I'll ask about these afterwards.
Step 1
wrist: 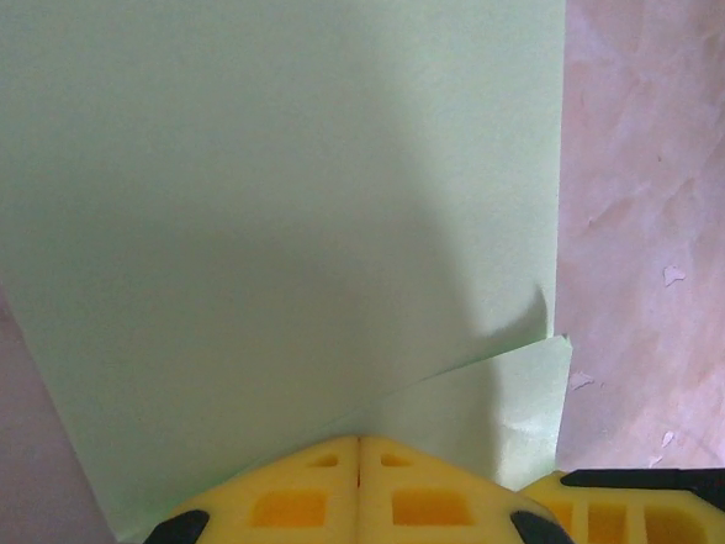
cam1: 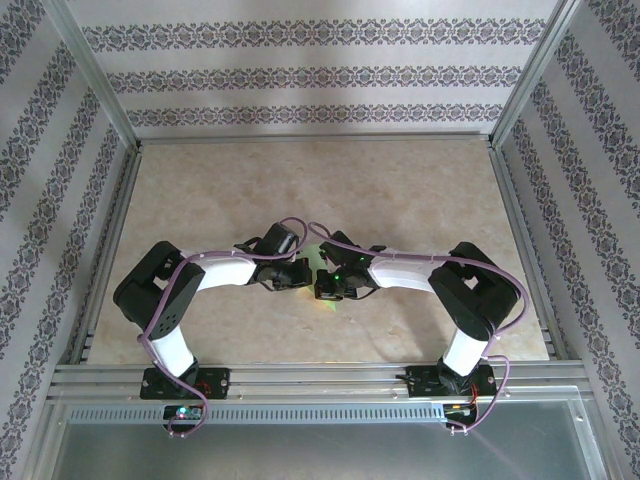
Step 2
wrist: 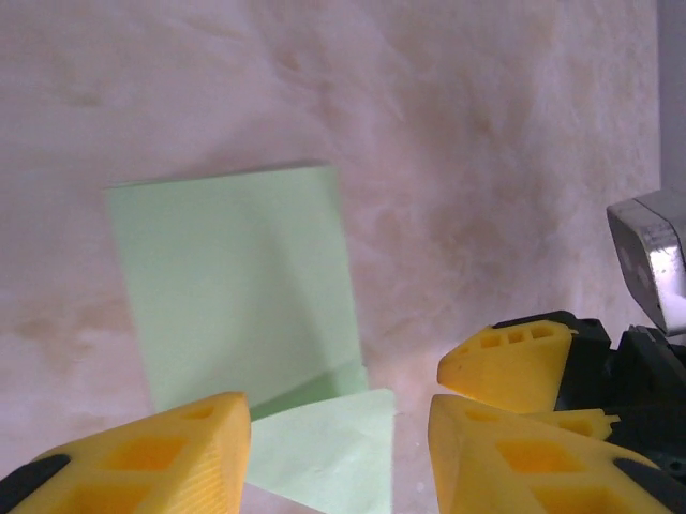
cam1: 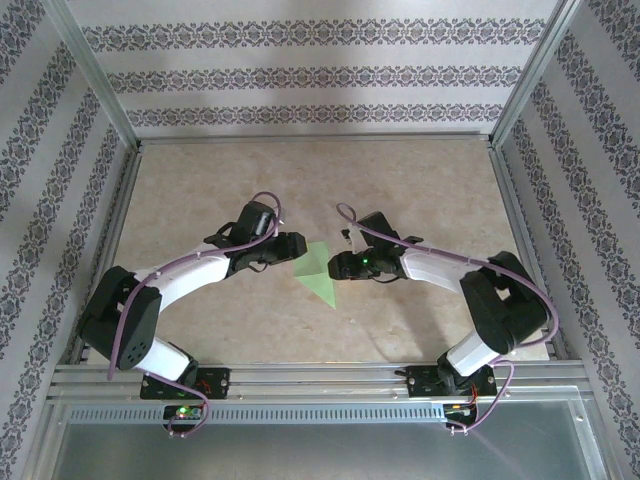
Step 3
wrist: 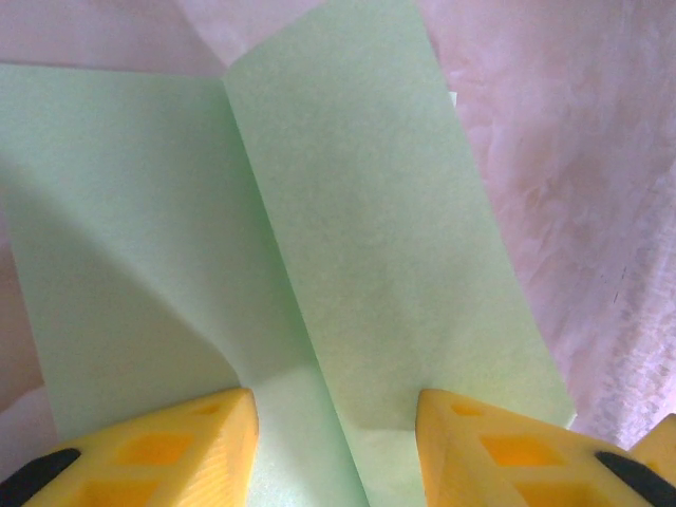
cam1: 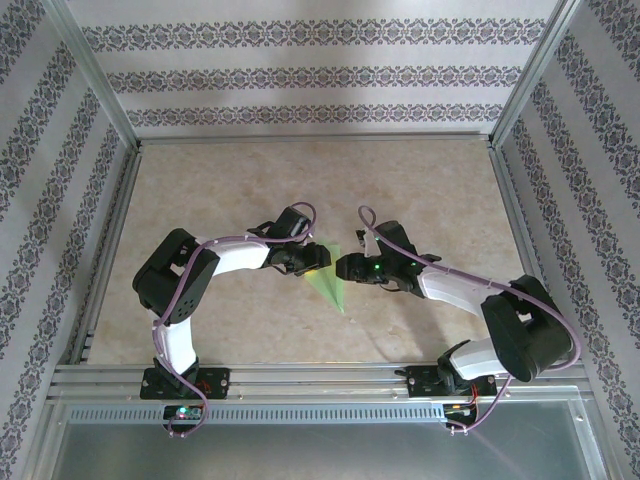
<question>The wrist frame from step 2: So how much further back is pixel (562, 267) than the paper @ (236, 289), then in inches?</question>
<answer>7.1 inches.</answer>
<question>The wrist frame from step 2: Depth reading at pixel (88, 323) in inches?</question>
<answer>5.5 inches.</answer>
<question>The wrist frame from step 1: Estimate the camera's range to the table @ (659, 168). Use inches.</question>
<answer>5.4 inches.</answer>
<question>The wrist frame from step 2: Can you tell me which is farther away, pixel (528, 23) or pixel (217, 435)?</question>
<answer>Pixel (528, 23).</answer>
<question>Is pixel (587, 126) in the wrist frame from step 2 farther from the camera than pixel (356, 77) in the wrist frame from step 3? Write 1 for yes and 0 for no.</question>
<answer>1</answer>
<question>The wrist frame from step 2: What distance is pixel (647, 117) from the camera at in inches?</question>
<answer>19.1 inches.</answer>
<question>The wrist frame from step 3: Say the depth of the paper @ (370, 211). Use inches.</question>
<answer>3.1 inches.</answer>
